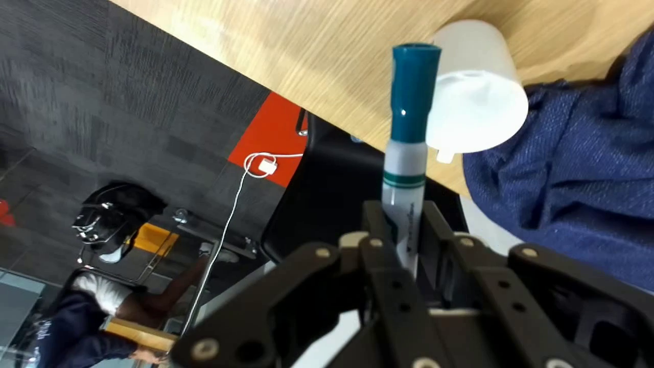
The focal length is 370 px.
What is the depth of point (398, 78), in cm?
13.5
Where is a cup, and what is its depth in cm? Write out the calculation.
Pixel: (477, 102)
Edges: (442, 27), (487, 149)
Span in pixels = √((487 − 442)² + (149 − 27)²) = 130 px
Actual span ≈ 11.6 cm
Distance = focal length × actual span / span in pixels = 370 × 11.6 / 130 = 33.0 cm
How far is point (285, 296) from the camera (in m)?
0.10
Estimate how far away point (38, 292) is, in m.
4.60
